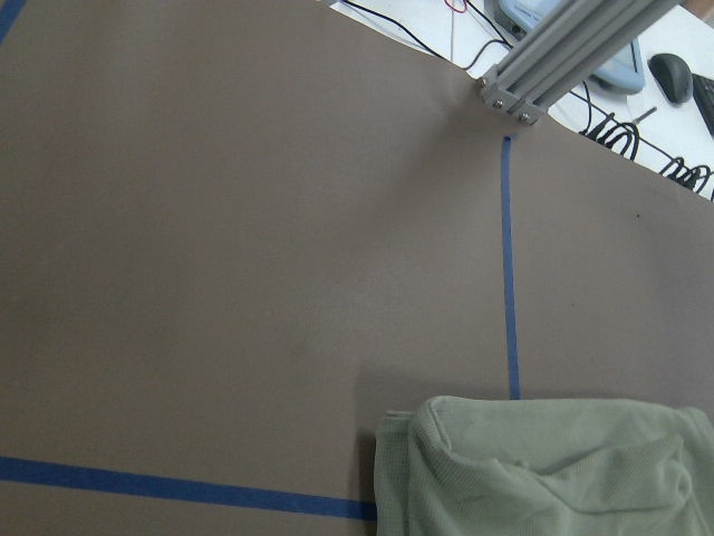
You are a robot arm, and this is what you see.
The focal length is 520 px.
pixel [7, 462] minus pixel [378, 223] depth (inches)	-6
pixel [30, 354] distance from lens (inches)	10
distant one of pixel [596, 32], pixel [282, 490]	pixel [596, 32]
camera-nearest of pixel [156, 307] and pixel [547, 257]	pixel [156, 307]
